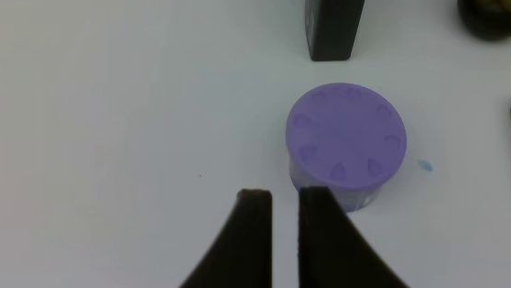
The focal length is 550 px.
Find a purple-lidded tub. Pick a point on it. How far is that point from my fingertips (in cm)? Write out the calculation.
Where the fingertips would meet: pixel (285, 206), depth ≈ 12.4 cm
Purple-lidded tub: pixel (345, 134), depth ≈ 35.0 cm
Ahead = object depth − fingertip depth = 35.0 − 12.4 = 22.6 cm
Right of the fingertips ≈ 4.4 cm
Down from the fingertips ≈ 1.0 cm
Distance = √(ahead² + right² + down²) = √(22.6² + 4.4² + 1.0²) = 23.0 cm
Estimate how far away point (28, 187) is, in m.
0.38
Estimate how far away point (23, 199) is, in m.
0.37
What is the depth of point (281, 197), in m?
0.38
